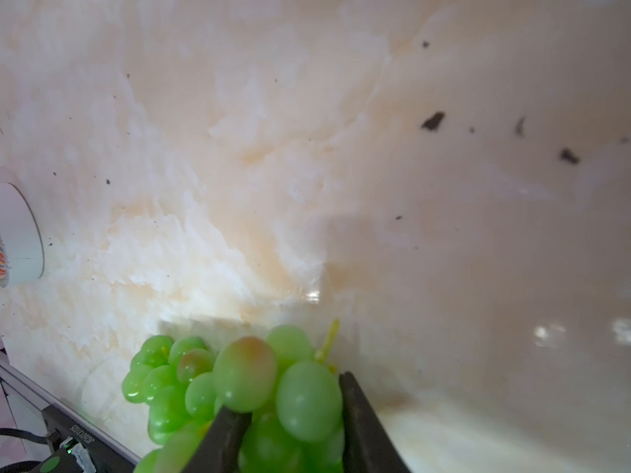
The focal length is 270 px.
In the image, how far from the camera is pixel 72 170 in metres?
0.173

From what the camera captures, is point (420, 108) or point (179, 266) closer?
point (420, 108)

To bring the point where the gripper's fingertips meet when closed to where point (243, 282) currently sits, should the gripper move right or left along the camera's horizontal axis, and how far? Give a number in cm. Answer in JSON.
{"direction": "left", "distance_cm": 2.7}

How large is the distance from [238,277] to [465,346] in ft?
0.317

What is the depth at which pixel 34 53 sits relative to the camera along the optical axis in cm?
16.1

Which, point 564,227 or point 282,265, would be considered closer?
point 564,227

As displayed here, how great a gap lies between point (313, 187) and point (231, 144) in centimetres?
4.2

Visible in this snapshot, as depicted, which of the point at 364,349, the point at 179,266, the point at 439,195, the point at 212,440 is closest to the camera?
the point at 212,440

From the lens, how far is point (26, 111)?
0.597 feet

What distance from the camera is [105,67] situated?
0.447 feet

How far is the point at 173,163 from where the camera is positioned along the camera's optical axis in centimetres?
13.1

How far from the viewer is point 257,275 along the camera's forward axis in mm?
124

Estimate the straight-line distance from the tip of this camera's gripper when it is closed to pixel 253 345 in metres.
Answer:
0.027

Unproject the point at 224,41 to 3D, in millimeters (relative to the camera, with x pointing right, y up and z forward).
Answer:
(-37, 74, 104)

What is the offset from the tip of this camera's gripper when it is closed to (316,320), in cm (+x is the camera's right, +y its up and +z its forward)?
(0.9, 1.6, 2.1)

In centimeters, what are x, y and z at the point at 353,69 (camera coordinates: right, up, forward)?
(1.2, 5.1, 8.7)

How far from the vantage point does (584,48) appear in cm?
6.7

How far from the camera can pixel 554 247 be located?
7.8 centimetres

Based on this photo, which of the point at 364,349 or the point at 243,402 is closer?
the point at 243,402

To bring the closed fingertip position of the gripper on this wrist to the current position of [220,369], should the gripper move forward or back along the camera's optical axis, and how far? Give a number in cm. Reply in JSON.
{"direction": "back", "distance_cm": 1.9}

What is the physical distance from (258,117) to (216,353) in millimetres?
122

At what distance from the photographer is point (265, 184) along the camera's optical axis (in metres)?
0.111

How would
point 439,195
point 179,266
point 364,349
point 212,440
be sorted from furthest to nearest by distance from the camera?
point 179,266
point 364,349
point 439,195
point 212,440

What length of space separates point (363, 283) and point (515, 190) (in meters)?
0.053

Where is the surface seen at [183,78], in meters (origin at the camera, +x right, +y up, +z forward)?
(-0.060, 0.067, 0.116)

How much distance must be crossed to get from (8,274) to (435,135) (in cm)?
33.4

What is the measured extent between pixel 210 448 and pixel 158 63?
14.6 centimetres
